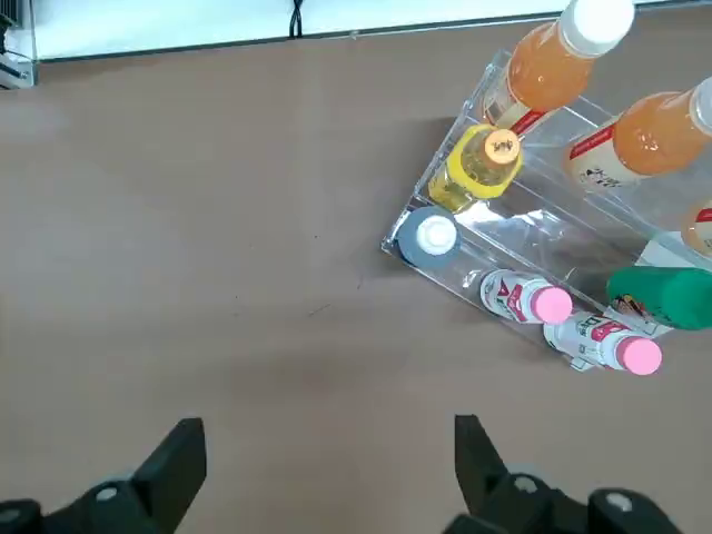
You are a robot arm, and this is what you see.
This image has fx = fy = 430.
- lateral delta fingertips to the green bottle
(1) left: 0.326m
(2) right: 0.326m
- 2
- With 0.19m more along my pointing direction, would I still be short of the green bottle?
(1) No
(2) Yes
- 2
